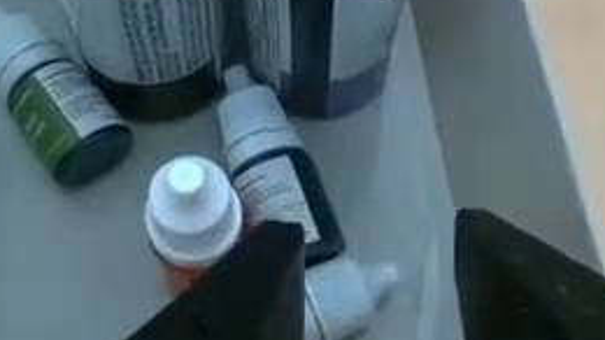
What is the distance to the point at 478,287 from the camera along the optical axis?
0.313ft

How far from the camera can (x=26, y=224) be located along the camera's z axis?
0.560 feet

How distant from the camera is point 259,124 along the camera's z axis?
0.163m

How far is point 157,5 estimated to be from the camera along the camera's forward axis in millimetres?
133

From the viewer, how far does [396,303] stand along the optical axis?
16.8 cm

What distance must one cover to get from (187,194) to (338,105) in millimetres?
58

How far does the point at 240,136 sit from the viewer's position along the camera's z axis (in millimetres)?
163

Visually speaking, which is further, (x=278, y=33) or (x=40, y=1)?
(x=40, y=1)

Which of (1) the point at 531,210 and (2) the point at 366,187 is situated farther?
(2) the point at 366,187

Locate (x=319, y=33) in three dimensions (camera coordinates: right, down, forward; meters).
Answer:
(0.003, -0.026, 0.141)

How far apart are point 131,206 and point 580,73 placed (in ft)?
0.383

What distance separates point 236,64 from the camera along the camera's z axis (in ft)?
0.571

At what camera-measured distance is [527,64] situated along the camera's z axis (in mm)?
131

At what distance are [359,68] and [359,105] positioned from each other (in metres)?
0.021

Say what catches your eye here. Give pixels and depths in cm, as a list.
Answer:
- dark-labelled vial (268, 171): 15.8 cm
- green-labelled vial (45, 98): 16.3 cm
- orange-bodied vial (189, 220): 13.0 cm

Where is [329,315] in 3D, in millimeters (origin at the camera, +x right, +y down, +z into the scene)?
(5, 29, 155)

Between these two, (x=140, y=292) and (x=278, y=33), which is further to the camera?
(x=140, y=292)

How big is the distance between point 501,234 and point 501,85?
0.178ft
